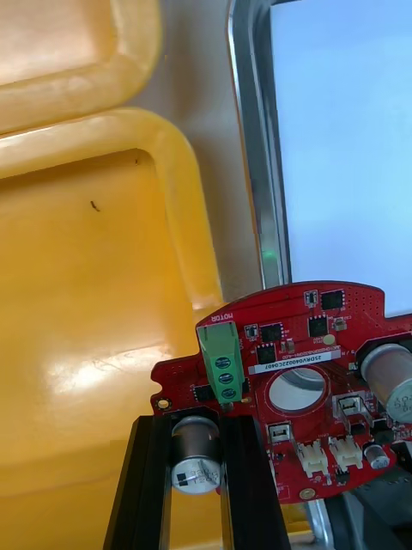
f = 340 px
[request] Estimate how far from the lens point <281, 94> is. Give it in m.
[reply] 0.185 m.
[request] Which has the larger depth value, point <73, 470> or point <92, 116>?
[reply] Point <73, 470>.
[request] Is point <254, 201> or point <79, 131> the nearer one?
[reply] Point <79, 131>.
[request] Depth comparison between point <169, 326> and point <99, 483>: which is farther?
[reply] Point <99, 483>.
